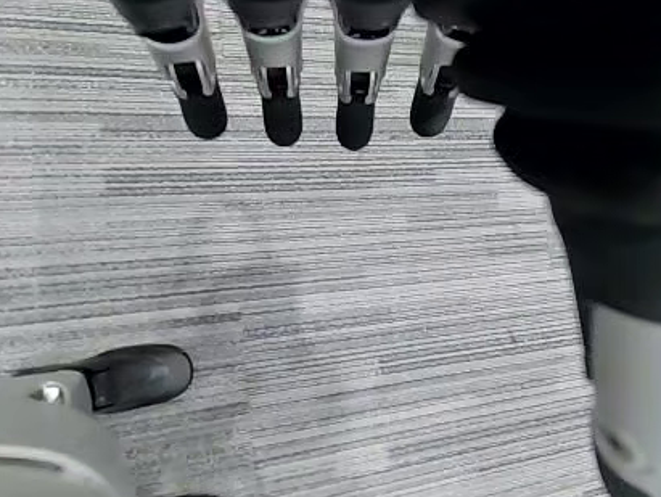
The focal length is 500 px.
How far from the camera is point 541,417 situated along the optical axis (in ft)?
2.343

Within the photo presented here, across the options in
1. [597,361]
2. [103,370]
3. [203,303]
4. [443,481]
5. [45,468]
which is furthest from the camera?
[443,481]

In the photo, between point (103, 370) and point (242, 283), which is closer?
point (103, 370)

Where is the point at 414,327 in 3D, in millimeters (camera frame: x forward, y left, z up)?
(673, -113, -107)

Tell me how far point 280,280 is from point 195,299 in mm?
103

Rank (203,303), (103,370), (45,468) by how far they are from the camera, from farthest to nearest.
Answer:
(203,303) > (103,370) > (45,468)

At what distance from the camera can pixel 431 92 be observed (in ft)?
0.568

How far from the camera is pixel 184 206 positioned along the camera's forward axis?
0.606 metres

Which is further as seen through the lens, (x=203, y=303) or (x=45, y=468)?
(x=203, y=303)

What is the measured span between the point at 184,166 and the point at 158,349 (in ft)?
0.709

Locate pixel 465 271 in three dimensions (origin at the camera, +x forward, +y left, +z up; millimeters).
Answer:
(706, -192, -32)

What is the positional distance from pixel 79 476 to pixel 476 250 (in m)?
0.599

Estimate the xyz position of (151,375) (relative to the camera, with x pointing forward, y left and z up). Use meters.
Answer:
(0.551, 0.192, -0.137)

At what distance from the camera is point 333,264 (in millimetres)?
651

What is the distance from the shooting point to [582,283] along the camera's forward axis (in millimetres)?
68

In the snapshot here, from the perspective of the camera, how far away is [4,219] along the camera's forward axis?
1.813 ft

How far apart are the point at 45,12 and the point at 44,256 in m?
0.278

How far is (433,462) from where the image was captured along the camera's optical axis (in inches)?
25.94

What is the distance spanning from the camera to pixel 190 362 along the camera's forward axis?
1.893ft

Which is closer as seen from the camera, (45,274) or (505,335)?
(45,274)

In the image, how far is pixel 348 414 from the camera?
63.4 centimetres

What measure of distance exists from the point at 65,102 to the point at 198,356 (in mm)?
325

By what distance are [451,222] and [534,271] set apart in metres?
0.155
